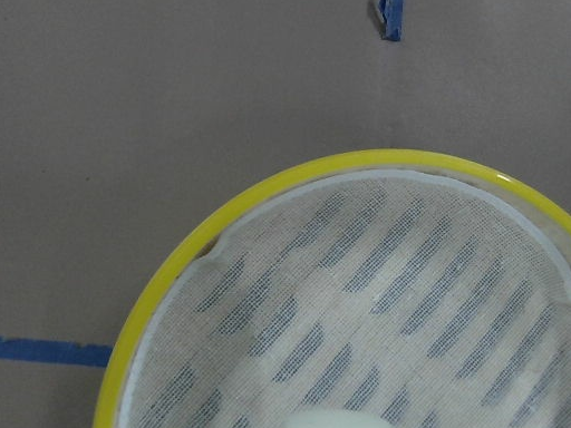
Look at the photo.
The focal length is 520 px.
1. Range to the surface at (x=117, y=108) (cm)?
26.0 centimeters
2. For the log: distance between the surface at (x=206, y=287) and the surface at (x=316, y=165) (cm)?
7.0 centimeters
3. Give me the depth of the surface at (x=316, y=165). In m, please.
0.198 meters
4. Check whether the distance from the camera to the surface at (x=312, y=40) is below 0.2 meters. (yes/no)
no
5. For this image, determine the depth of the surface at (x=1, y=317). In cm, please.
24.0 centimeters
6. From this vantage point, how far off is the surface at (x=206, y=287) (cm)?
22.0 centimeters
